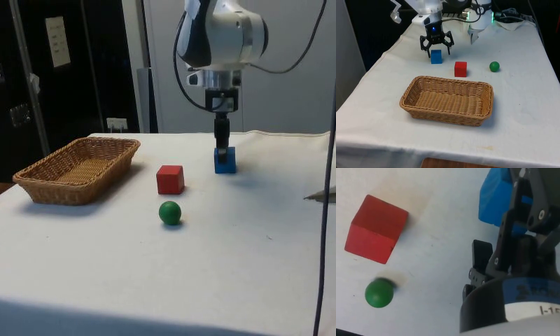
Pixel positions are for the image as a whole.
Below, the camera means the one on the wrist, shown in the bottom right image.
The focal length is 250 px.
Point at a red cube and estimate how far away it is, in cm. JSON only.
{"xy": [375, 228], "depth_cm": 26.4}
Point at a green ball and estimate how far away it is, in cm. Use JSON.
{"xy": [379, 293], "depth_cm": 38.5}
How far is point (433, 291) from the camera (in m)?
0.430
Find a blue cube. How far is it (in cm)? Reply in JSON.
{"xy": [498, 193], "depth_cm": 21.4}
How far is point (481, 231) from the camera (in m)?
0.319
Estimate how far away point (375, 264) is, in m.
0.384
